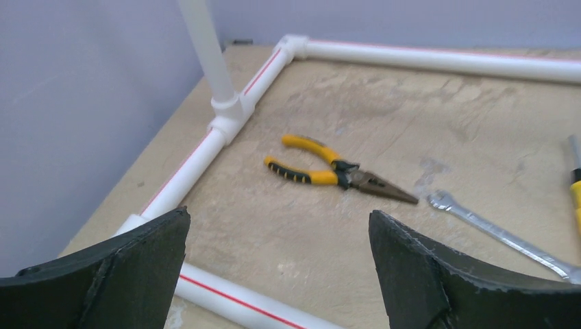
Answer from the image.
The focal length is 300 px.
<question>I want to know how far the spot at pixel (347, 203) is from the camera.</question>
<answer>289 mm.</answer>
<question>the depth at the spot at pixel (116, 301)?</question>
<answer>86 mm.</answer>
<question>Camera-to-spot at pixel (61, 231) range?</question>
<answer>320 mm.</answer>
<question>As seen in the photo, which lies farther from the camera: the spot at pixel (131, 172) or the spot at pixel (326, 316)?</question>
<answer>The spot at pixel (131, 172).</answer>
